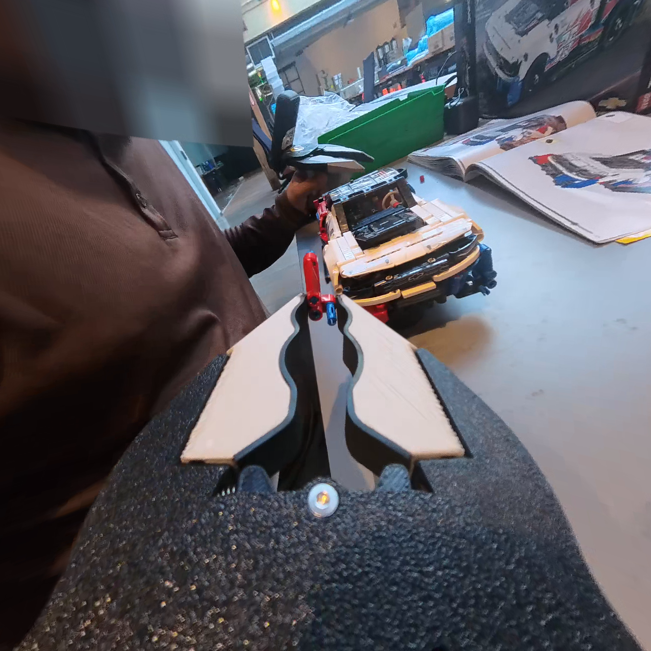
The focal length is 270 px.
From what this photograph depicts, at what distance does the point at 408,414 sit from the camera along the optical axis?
7.3 centimetres

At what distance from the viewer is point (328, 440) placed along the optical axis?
0.190 metres

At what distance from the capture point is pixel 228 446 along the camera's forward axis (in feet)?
0.214

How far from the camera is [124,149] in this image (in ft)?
0.802

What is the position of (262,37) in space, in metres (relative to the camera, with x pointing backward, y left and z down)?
(-4.705, 1.078, -4.968)

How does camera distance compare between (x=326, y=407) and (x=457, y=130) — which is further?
(x=457, y=130)

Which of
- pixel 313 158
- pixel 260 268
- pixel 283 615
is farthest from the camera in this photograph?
pixel 260 268

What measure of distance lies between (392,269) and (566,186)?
257mm

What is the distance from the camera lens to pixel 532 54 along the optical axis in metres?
0.474

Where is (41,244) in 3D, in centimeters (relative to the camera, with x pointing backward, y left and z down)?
(-16.4, 17.1, -4.9)

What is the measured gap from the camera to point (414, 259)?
0.199 metres

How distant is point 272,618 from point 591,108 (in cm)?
63.6

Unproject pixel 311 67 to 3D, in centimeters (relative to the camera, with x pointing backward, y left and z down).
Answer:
(-493.7, 26.0, -466.7)

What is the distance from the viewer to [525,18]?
0.463m

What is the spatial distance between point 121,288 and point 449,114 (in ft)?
2.528

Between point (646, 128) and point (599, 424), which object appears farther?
point (646, 128)

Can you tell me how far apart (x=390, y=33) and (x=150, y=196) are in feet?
21.484

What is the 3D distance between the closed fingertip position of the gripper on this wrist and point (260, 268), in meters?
0.471

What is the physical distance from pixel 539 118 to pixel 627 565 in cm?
55.4

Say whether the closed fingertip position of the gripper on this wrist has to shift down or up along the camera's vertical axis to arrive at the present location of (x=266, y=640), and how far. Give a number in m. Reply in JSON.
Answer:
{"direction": "down", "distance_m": 0.056}

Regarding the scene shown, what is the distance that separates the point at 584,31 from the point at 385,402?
2.098ft

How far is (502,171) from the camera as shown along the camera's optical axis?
0.349 m

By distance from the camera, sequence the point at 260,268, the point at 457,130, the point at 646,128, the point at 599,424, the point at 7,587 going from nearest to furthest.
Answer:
the point at 599,424 < the point at 7,587 < the point at 646,128 < the point at 260,268 < the point at 457,130

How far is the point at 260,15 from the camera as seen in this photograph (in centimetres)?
455.4

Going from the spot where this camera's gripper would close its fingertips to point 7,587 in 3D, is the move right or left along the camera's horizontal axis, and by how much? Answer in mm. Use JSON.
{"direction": "left", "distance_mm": 189}

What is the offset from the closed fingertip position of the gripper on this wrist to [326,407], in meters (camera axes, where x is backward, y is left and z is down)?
(-0.060, -0.001, 0.078)
